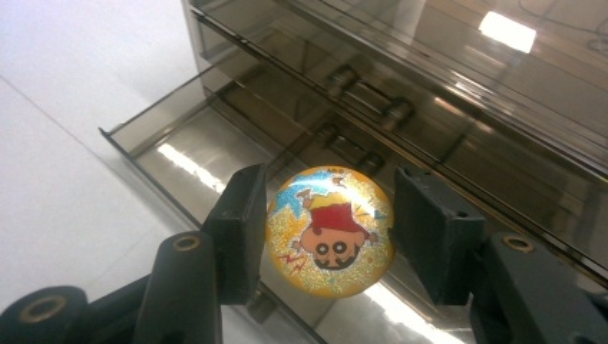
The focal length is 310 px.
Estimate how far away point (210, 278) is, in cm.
5.7
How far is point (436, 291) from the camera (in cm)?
7.1
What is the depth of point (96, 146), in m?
0.20
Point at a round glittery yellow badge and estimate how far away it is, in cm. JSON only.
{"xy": [330, 211], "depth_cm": 8.6}
